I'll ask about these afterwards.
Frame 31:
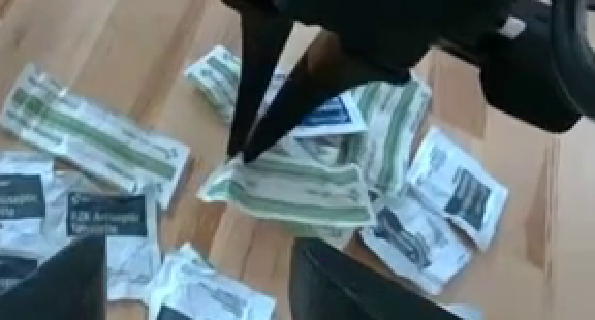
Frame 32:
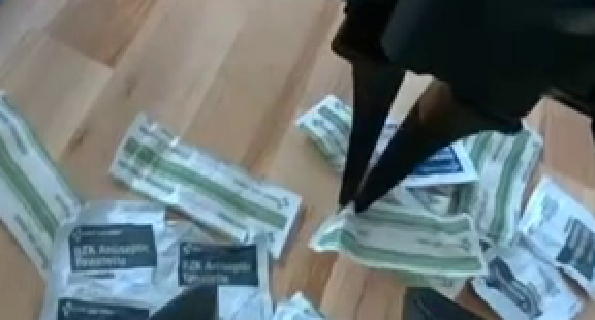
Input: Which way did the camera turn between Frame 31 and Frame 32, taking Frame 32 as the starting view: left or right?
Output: Right
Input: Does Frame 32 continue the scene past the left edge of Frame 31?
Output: Yes
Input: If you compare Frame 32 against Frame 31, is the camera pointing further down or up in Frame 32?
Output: Up
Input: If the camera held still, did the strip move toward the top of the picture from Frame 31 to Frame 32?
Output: No
